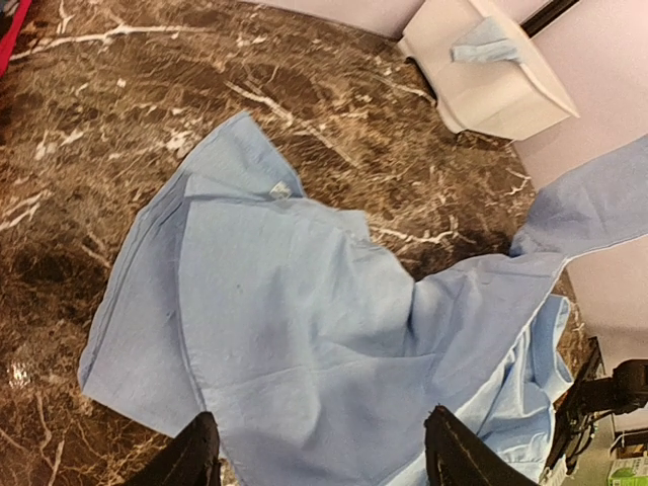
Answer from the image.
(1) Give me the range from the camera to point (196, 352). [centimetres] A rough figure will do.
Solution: That's 20 centimetres.
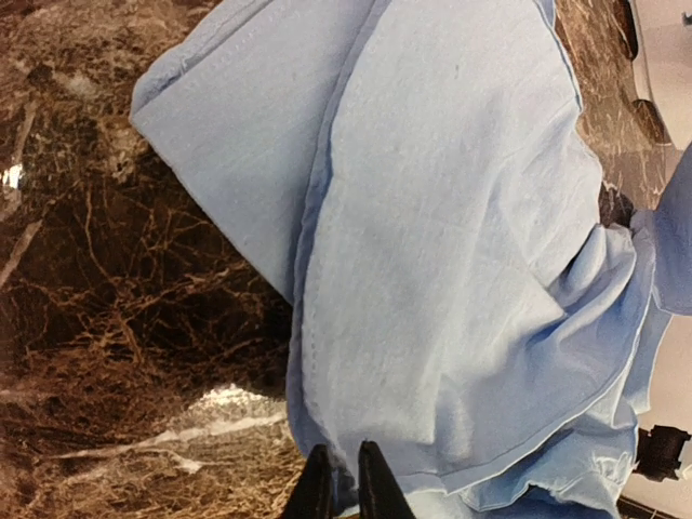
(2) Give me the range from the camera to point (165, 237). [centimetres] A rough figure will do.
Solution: That's 10 centimetres.
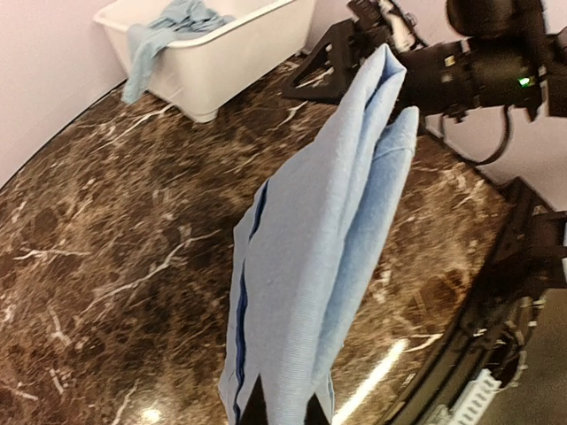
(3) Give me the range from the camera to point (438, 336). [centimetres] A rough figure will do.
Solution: That's 33 centimetres.
